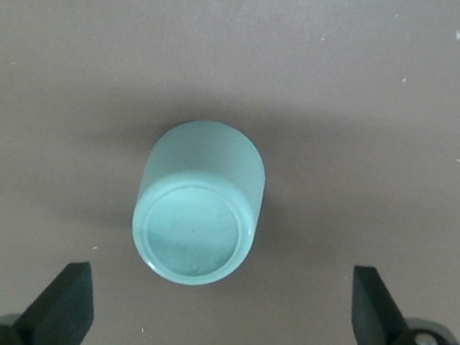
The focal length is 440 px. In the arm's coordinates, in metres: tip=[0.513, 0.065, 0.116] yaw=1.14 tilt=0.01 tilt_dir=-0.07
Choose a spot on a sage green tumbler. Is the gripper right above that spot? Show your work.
Sage green tumbler: at (203, 181)
Spot straight below the gripper: (230, 236)
Gap right in the image ≈ -0.012 m
Gap up in the image ≈ 0.026 m
Image right, in the arm's axes = (cos(yaw), sin(yaw)) = (cos(1.14), sin(1.14)) = (0.418, 0.909)
Image up, in the arm's axes = (-sin(yaw), cos(yaw)) = (-0.909, 0.418)
Move = gap right × image right + gap up × image up = -0.012 × (0.418, 0.909) + 0.026 × (-0.909, 0.418) = (-0.029, 0.000) m
Target = tip + move = (0.513, 0.065) + (-0.029, 0.000) = (0.484, 0.065) m
Length of the move = √((-0.029)² + 0.000²) = 0.029 m
Lined up (within 0.02 m)? 0.029 ≥ 0.02, so no
